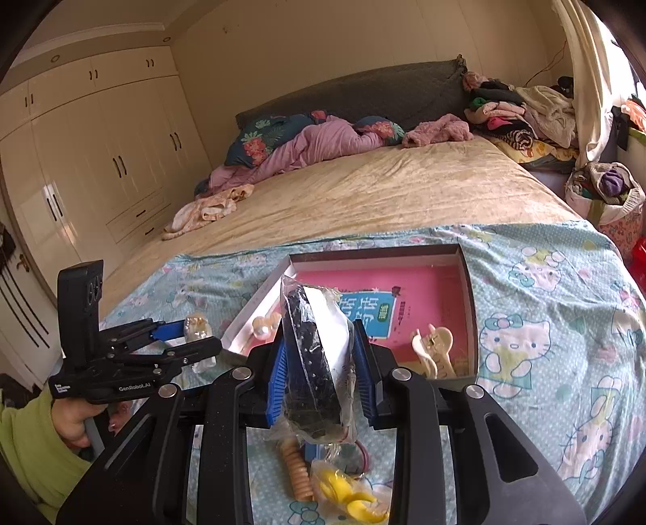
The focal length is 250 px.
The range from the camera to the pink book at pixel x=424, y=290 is 32.6 cm.
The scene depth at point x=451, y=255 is 34.3 cm.
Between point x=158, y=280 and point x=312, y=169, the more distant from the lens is point x=312, y=169.
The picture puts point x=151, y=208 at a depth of 201.4 cm.
